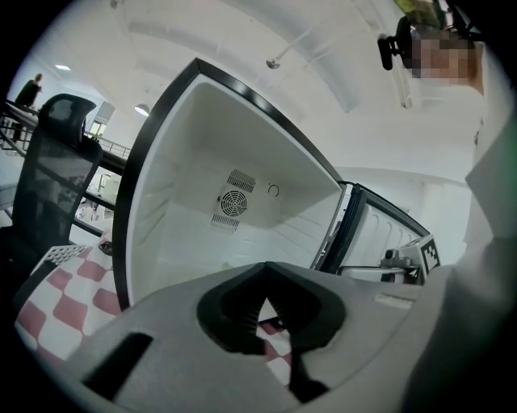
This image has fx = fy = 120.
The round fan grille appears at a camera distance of 38.9cm.
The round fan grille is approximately 8.5cm in width.
